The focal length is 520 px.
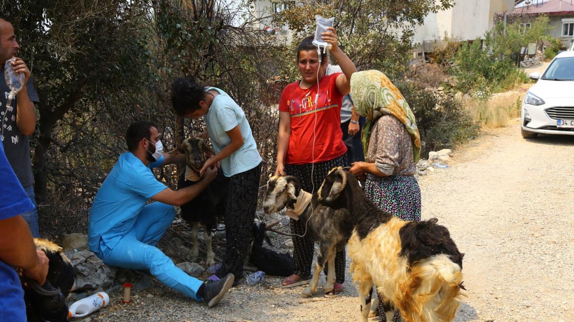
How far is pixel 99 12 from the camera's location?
4.61 meters

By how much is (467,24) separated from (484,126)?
1939 centimetres

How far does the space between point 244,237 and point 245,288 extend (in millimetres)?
536

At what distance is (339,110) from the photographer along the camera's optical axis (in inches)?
184

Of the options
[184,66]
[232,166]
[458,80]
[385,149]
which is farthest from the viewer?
[458,80]

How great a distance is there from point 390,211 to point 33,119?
2768mm

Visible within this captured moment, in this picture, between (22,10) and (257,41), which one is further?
(257,41)

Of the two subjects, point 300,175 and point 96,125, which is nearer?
point 300,175

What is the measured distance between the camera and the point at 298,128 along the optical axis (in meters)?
4.71

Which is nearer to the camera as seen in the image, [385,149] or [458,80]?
[385,149]

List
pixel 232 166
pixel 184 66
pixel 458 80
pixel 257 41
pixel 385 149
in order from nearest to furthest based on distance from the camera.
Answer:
pixel 385 149
pixel 232 166
pixel 184 66
pixel 257 41
pixel 458 80

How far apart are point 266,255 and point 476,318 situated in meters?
2.11

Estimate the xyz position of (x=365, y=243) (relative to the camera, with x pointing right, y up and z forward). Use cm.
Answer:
(58, -61, 380)

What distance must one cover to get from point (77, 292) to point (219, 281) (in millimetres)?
1264

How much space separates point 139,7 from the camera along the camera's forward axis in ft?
17.2

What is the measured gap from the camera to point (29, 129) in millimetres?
3762

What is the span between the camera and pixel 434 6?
1301 cm

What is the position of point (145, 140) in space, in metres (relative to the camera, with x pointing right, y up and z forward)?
(-1.29, 0.19, 4.71)

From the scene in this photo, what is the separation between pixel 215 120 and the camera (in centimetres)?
459

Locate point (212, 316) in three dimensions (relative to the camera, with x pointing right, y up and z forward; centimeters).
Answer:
(-63, -132, 436)

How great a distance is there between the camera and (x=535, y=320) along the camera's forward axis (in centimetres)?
443

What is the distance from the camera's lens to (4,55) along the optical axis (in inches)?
144

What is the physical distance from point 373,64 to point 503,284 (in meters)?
7.85
